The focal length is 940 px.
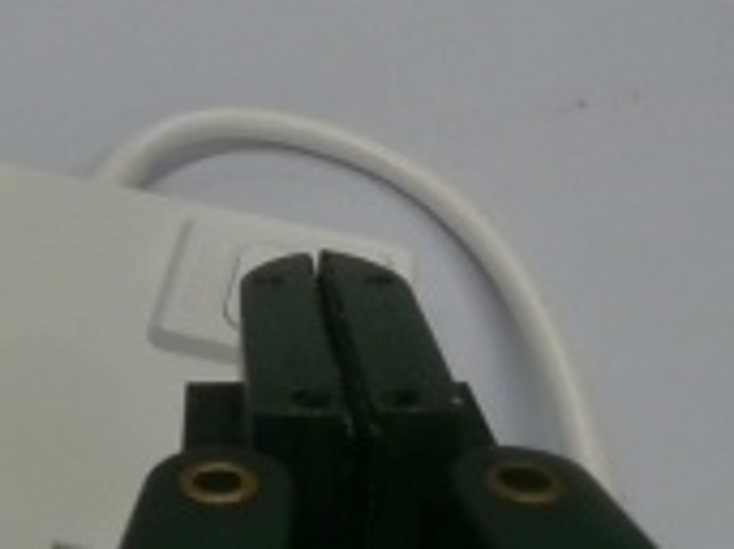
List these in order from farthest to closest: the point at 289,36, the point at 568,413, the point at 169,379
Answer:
the point at 289,36
the point at 568,413
the point at 169,379

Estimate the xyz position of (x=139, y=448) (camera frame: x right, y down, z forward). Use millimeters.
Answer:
(-35, 27, 140)

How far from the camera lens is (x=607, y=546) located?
69mm

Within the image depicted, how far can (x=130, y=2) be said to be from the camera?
241 millimetres

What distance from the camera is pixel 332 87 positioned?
23.3cm

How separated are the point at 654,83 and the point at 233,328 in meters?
0.147

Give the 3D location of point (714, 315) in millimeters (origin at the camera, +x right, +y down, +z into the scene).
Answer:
(72, 9, 209)

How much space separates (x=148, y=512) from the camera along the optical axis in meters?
0.067

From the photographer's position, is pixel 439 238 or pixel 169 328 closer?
pixel 169 328

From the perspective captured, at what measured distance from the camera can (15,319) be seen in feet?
0.491

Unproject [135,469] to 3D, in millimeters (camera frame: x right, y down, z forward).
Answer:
(-35, 30, 138)

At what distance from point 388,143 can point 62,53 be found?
0.084 m

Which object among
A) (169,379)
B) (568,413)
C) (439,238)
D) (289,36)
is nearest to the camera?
(169,379)

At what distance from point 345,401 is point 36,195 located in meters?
0.105

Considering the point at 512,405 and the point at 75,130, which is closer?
the point at 512,405

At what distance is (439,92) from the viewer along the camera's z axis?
238 millimetres

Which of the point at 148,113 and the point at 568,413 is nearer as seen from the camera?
the point at 568,413

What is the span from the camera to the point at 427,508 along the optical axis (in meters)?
0.080

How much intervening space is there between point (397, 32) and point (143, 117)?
0.240 ft

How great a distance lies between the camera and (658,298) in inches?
8.24

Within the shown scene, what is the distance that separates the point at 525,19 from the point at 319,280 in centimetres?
17.3

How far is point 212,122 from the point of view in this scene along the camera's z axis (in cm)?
20.8

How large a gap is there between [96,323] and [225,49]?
0.106 metres
